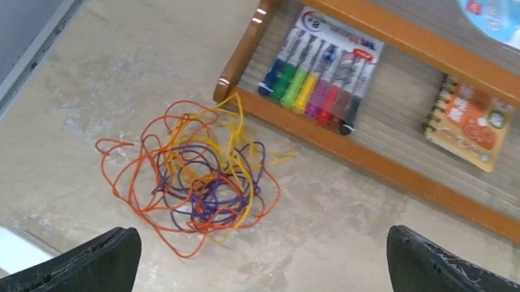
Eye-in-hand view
Operator: Looking at the image, how far left or right of the fingertips is the pen near (289, 43)? Use cm. Just the number. Positive means right.
Robot: 1.5
Operator: In gripper-forward terms, how far away is the pen near (289, 43) from the tips? Use cm. Just the number.
Robot: 29.3
